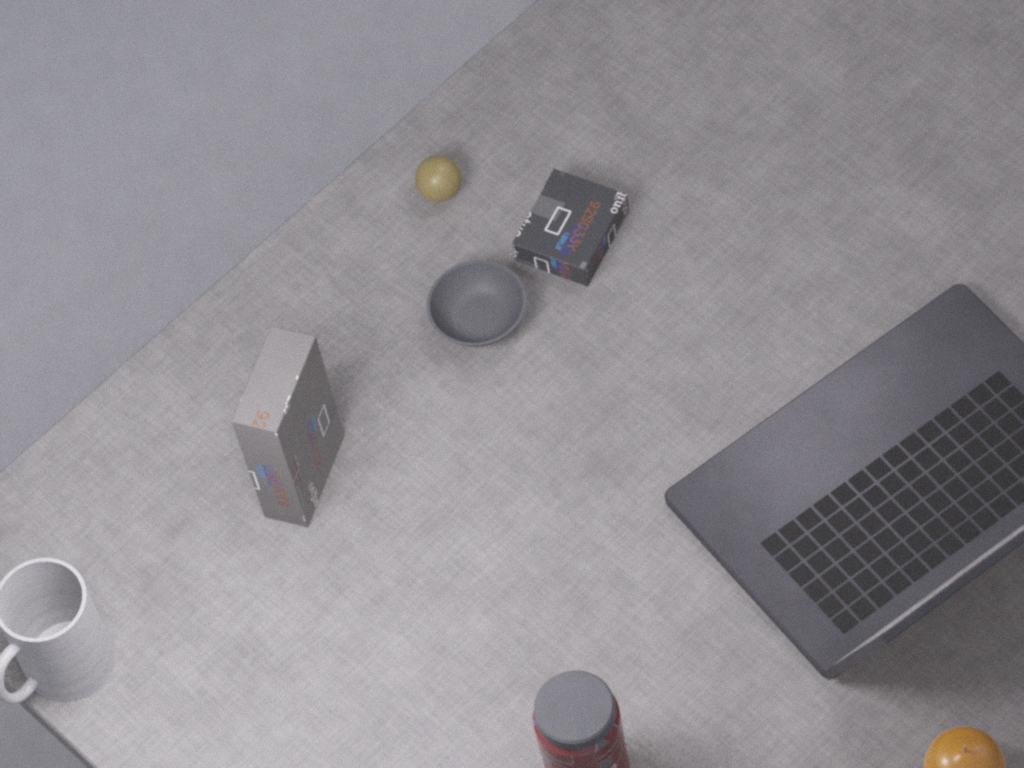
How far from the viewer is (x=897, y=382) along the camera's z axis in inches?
122.09

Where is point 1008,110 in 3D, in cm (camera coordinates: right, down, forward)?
(45.0, -24.8, 324.7)

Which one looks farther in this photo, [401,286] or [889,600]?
[401,286]

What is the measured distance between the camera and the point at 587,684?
284.5 centimetres

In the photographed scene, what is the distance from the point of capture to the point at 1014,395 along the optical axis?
3.081 metres

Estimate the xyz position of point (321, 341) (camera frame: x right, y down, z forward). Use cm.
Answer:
(-17.0, -3.8, 320.0)

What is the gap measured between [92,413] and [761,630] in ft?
2.089

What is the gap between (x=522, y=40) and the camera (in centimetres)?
334.6

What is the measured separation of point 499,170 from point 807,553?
49.5cm

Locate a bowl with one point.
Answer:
(476, 303)

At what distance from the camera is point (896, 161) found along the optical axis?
3.232m

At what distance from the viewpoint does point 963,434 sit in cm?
306.7

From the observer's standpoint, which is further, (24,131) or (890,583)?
(24,131)

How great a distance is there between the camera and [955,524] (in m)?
3.023

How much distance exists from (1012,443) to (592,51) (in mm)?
574

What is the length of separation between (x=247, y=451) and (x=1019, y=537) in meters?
0.657

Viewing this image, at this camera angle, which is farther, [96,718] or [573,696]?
[96,718]

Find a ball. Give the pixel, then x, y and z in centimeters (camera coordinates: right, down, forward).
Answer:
(438, 178), at (-6.6, -18.5, 322.9)

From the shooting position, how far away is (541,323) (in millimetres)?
3185
